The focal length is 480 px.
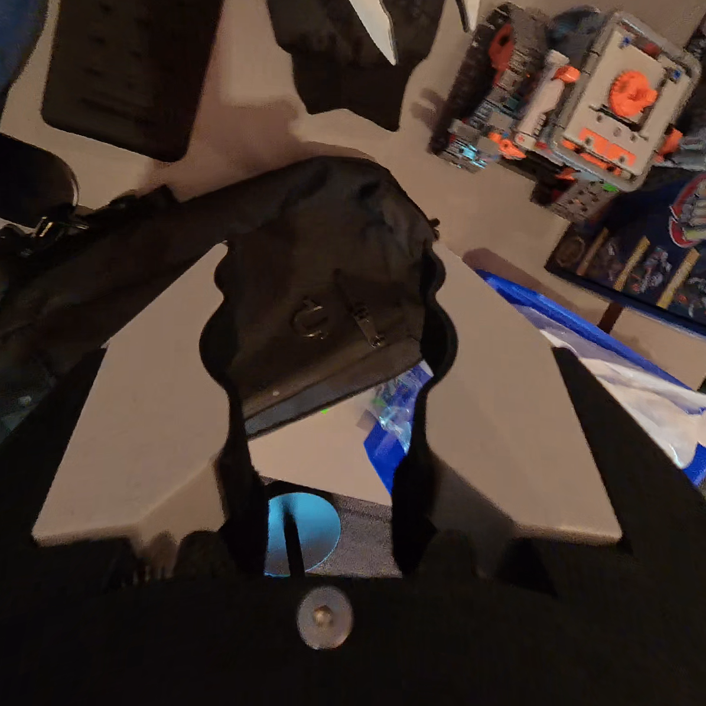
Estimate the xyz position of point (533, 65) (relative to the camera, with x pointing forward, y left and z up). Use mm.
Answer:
(323, -129, 209)

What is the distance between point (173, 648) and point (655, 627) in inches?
2.04

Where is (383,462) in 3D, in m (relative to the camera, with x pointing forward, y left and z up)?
(0.454, -0.026, -0.094)

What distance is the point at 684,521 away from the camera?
0.069 metres

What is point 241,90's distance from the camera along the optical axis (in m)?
0.349

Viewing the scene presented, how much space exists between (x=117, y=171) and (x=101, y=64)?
7.8cm

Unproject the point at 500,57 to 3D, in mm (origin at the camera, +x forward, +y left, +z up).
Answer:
(365, -120, 244)

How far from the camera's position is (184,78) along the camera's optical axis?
32.3 centimetres

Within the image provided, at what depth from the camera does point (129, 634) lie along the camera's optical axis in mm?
51

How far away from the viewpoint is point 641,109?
1.064 feet

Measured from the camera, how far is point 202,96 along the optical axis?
0.343 m

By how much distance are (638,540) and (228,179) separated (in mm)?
380

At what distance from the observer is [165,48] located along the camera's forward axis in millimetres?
309

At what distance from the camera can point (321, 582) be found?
2.22 inches

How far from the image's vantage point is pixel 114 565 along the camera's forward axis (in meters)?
0.060

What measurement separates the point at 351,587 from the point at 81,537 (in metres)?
0.035
